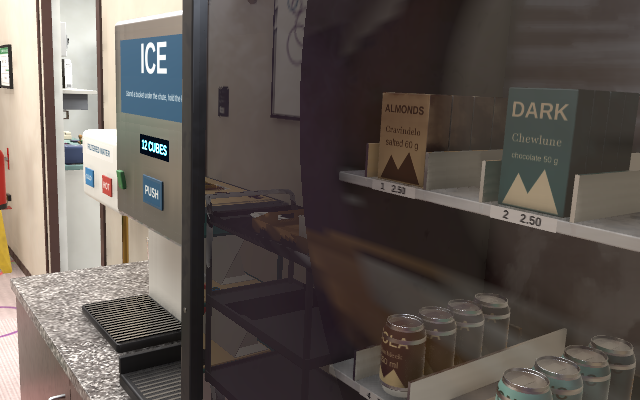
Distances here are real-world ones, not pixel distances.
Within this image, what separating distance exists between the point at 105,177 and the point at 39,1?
259.8 centimetres

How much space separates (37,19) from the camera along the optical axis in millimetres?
3405

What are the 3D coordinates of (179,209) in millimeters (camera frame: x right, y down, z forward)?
(-202, 14, 869)

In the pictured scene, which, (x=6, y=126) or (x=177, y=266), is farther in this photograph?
(x=6, y=126)

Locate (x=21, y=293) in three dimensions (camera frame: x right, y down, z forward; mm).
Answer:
(-806, 253, 1632)

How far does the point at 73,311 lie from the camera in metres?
1.524

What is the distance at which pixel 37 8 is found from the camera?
339.0 centimetres

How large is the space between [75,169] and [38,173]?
21.7 centimetres

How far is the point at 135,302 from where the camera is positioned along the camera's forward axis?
5.084ft

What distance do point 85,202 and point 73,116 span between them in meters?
2.333

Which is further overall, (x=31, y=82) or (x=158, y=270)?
(x=31, y=82)

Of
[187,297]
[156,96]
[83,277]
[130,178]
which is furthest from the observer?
[83,277]

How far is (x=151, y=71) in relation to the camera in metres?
0.917

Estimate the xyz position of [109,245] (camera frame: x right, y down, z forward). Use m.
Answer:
(-0.926, 0.200, 2.657)

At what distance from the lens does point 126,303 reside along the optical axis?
1.536 meters

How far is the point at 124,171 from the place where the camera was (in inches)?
41.40

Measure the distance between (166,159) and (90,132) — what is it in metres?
0.594

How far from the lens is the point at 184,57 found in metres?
0.606

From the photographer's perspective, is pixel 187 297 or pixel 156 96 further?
pixel 156 96

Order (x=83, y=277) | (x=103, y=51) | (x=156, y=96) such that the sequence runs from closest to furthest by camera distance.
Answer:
(x=156, y=96) < (x=83, y=277) < (x=103, y=51)

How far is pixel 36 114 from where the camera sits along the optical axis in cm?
365.5

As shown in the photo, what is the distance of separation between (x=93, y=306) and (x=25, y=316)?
288 millimetres

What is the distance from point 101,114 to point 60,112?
3.659 ft
